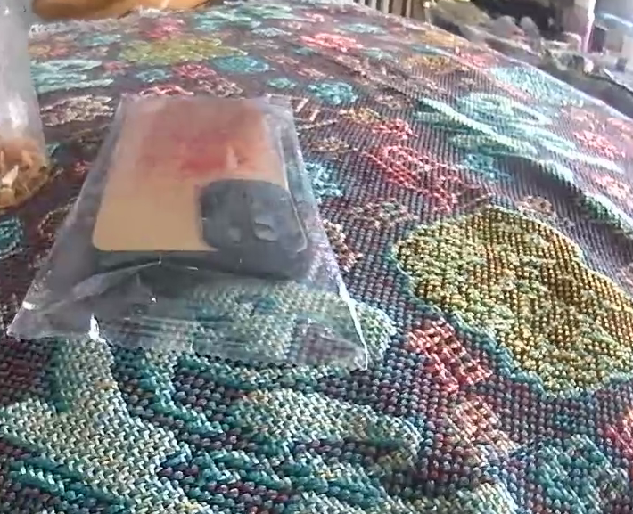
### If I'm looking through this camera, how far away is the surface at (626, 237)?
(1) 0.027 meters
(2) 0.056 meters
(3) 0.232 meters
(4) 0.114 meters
(3) 0.232 meters

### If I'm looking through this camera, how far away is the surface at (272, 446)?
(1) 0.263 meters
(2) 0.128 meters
(2) 0.128 meters

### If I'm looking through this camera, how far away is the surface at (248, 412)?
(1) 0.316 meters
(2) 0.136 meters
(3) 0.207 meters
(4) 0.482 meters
(2) 0.136 meters

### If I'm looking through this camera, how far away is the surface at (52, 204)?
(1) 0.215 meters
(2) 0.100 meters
(1) 0.215 meters

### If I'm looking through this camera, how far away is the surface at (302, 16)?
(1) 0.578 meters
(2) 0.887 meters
(1) 0.578 meters

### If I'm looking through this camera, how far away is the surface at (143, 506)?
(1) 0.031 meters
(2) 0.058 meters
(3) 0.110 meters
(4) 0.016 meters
(3) 0.110 meters

